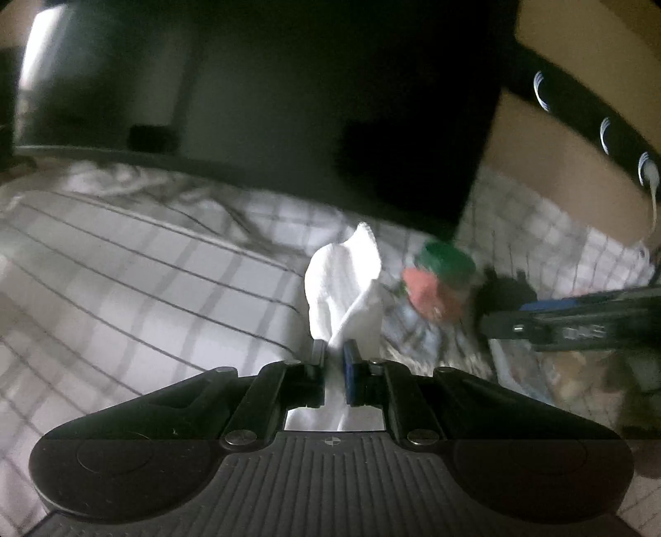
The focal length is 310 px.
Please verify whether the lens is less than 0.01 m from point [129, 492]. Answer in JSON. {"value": false}
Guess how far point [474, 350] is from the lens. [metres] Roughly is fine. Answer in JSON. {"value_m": 0.28}
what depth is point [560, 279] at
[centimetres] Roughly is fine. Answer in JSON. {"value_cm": 47}
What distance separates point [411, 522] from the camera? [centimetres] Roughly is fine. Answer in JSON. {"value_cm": 4}
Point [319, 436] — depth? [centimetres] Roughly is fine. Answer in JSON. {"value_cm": 6}
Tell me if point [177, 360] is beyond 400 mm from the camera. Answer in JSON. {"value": false}
